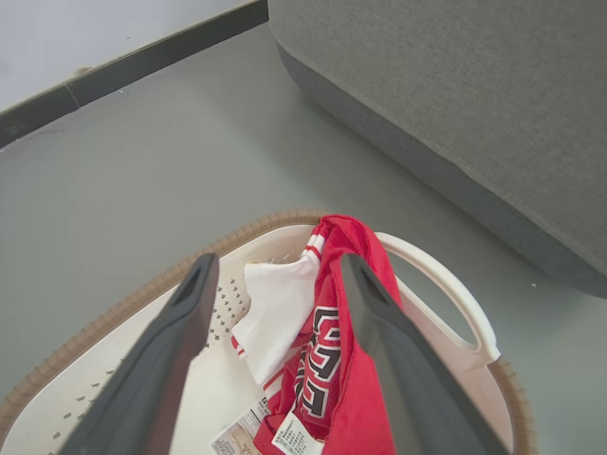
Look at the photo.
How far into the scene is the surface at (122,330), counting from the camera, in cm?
Approx. 23.5 centimeters.
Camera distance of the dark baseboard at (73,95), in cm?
Approx. 52.9 centimeters.
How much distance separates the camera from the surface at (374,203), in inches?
Approx. 17.3 inches.
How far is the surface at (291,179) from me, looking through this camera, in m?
Approx. 0.466 meters.
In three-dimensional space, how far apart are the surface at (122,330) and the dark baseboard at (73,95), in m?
Approx. 0.512 meters.
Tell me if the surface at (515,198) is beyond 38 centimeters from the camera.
No.
